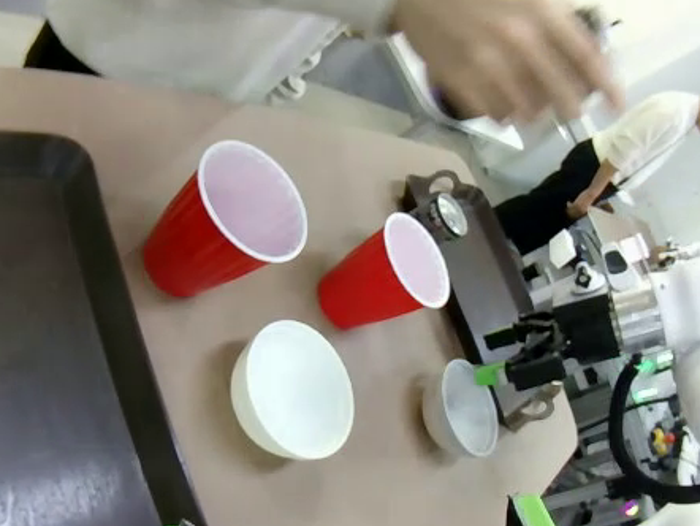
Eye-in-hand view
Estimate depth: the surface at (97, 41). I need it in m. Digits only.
0.517

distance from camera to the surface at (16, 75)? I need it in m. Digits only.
0.405

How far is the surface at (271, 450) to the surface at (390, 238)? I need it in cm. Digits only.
23.0

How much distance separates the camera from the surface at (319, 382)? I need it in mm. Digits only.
481

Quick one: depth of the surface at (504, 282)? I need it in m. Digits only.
0.948

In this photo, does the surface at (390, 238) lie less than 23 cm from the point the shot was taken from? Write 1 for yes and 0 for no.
0

